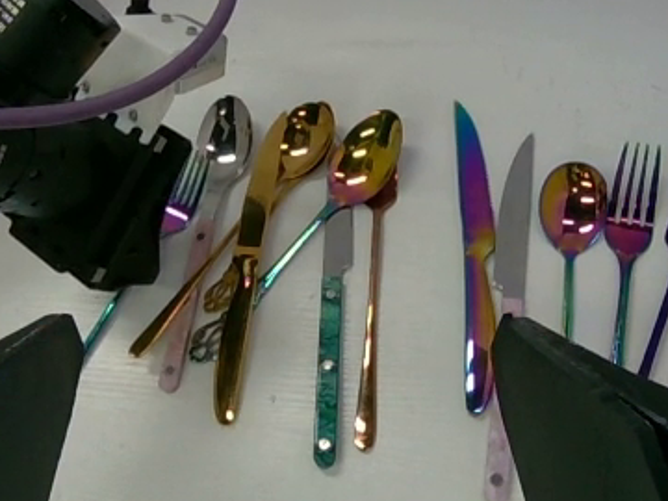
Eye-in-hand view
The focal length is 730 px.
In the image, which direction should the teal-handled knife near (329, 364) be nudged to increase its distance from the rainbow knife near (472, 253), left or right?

left

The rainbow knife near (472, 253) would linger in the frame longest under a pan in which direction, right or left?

right

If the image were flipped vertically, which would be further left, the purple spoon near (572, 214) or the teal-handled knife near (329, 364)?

the teal-handled knife

